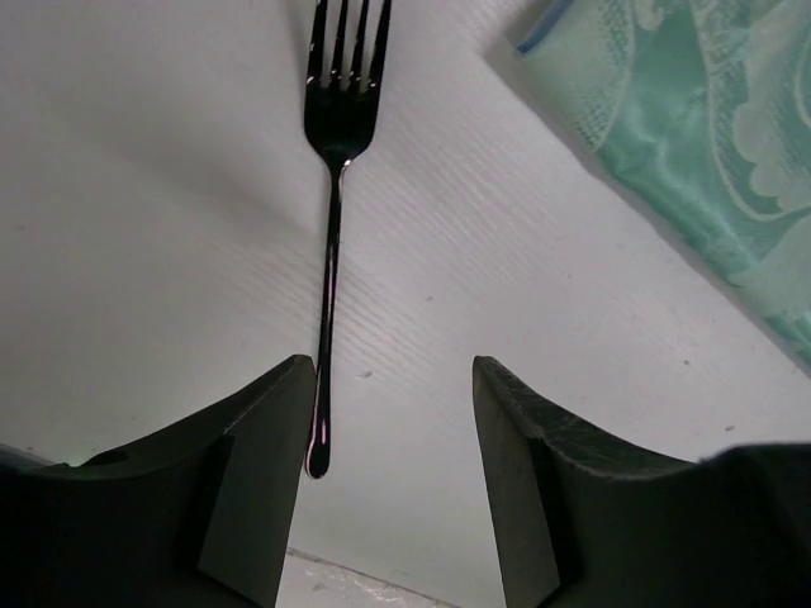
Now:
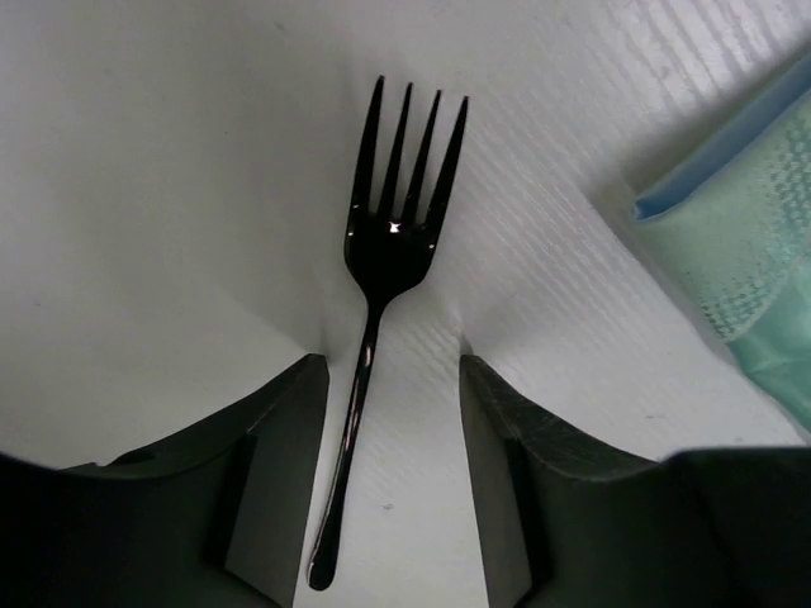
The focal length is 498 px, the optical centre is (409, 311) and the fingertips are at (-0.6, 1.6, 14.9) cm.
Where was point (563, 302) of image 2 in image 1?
[478, 147]
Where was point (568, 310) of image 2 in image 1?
[483, 155]
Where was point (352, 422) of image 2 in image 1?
[330, 297]
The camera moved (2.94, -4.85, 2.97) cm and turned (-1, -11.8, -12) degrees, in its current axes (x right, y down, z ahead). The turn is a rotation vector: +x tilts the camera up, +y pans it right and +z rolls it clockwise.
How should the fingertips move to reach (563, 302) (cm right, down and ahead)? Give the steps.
In image 1: (478, 147)
Lens distortion: small
Corrected for the turn = (478, 147) rotated by (1, 11.8, 12) degrees = (624, 158)
Disparity in y = 158 - 302 = -144 px
Pixels from centre = 158 - 311 = -153 px
Depth = (focal length * move down - pixels from centre * move ahead) / disparity = (498 * (-4.85) - (-153) * 2.97) / (-144) = (-2415.3 - (-454.41)) / (-144) = -1960.89 / (-144) = 13.6 cm
Right of the camera = (x - centre x) * depth / focal length = (563 - 409) * 13.6 / 498 = 4.2 cm
Down from the camera = (y - centre y) * depth / focal length = (302 - 311) * 13.6 / 498 = -0.2 cm
From the fingertips = (right, down, depth) - fingertips = (4.2, -0.2, 13.6) - (-0.6, 1.6, 14.9) = (4.8, -1.8, -1.3) cm
Would closing now pinch that exact spot? no
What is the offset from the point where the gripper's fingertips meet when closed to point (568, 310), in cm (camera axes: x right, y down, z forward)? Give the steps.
In image 1: (483, 155)
Lens distortion: small
Corrected for the turn = (483, 155) rotated by (1, 11.8, 12) degrees = (628, 167)
Disparity in y = 167 - 310 = -143 px
Pixels from centre = 167 - 311 = -144 px
Depth = (focal length * move down - pixels from centre * move ahead) / disparity = (498 * (-4.85) - (-144) * 2.97) / (-143) = (-2415.3 - (-427.68)) / (-143) = -1987.62 / (-143) = 13.9 cm
Right of the camera = (x - centre x) * depth / focal length = (568 - 409) * 13.9 / 498 = 4.4 cm
Down from the camera = (y - centre y) * depth / focal length = (310 - 311) * 13.9 / 498 = 0.0 cm
From the fingertips = (right, down, depth) - fingertips = (4.4, 0.0, 13.9) - (-0.6, 1.6, 14.9) = (5.0, -1.6, -1.0) cm
Would closing now pinch that exact spot? no
